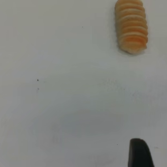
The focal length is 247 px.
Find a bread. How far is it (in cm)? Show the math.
Pixel: (131, 25)
Edges: (115, 27), (147, 26)
Size in the image = sqrt((147 - 115)^2 + (27 - 26)^2) = 32 px
True size: about 6.9 cm
Depth = focal length * true size / size in the image = 247 * 6.9 / 32 = 53.3 cm
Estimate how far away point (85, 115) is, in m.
0.464
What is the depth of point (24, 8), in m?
0.590
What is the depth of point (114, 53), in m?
0.527
